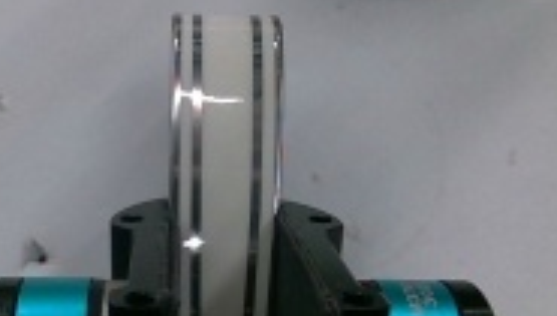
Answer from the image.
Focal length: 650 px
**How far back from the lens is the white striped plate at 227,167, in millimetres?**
88 millimetres

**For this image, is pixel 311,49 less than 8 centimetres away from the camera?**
No

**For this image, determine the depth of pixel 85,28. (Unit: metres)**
0.132 metres

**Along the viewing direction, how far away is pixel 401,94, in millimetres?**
132 millimetres

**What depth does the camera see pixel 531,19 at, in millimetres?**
140 millimetres

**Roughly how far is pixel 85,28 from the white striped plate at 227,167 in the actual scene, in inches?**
2.4 inches

